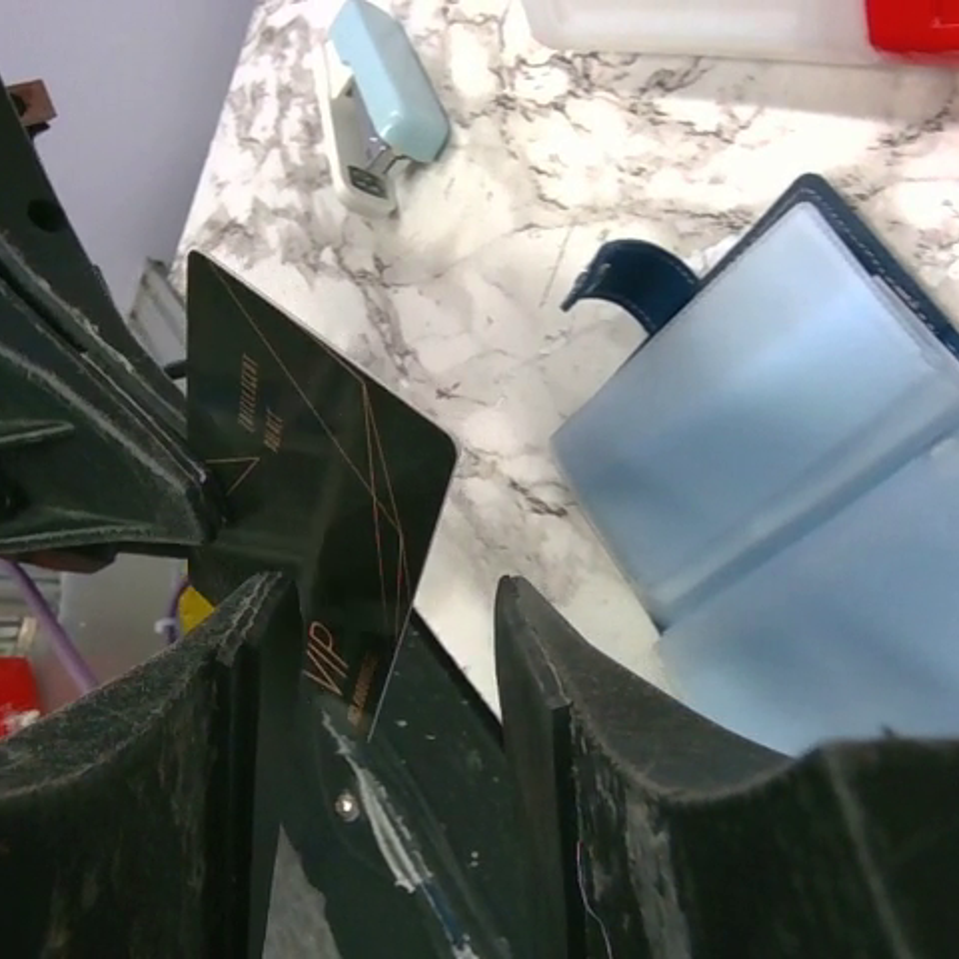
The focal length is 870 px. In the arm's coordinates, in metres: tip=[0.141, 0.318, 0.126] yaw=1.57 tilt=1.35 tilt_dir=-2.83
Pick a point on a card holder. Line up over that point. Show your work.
Card holder: at (898, 580)
Going straight down, the gripper lands at: (393, 594)
Gap right in the image ~ 0.039 m
Gap up in the image ~ 0.008 m
Image right, in the arm's axes = (cos(yaw), sin(yaw)) = (cos(1.57), sin(1.57)) = (0.001, 1.000)
Image up, in the arm's axes = (-sin(yaw), cos(yaw)) = (-1.000, 0.001)
Move = gap right * image right + gap up * image up = 0.039 * (0.001, 1.000) + 0.008 * (-1.000, 0.001) = (-0.008, 0.039) m
Target = tip + move = (0.141, 0.318) + (-0.008, 0.039) = (0.133, 0.357) m
Length of the move = sqrt((-0.008)**2 + 0.039**2) = 0.040 m
Lined up before the move (within 0.02 m)? 0.040 >= 0.02, so no
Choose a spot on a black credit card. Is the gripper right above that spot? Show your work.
Black credit card: at (328, 458)
Going straight down, the gripper lands at: (393, 594)
Gap right in the image ~ 0.013 m (measured parallel to the ground, though from here the point appears left of the landing spot)
Gap up in the image ~ 0.016 m
Image right, in the arm's axes = (cos(yaw), sin(yaw)) = (cos(1.57), sin(1.57)) = (0.001, 1.000)
Image up, in the arm's axes = (-sin(yaw), cos(yaw)) = (-1.000, 0.001)
Move = gap right * image right + gap up * image up = 0.013 * (0.001, 1.000) + 0.016 * (-1.000, 0.001) = (-0.016, 0.013) m
Target = tip + move = (0.141, 0.318) + (-0.016, 0.013) = (0.125, 0.331) m
Length of the move = sqrt((-0.016)**2 + 0.013**2) = 0.021 m
Lined up (within 0.02 m)? 0.021 >= 0.02, so no
